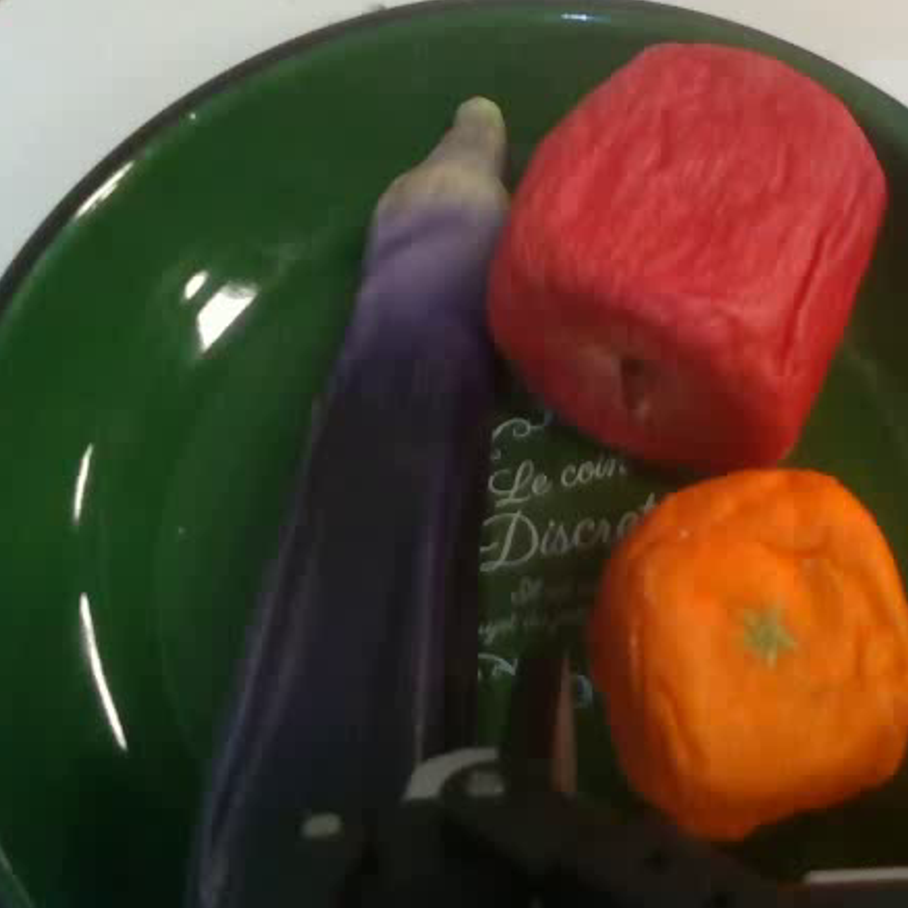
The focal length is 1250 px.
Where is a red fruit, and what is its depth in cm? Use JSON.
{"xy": [684, 244], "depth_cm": 20.8}
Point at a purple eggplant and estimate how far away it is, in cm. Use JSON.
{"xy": [362, 584], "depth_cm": 20.9}
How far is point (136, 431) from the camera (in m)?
0.248
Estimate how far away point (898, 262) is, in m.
0.257
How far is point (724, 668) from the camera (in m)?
0.199
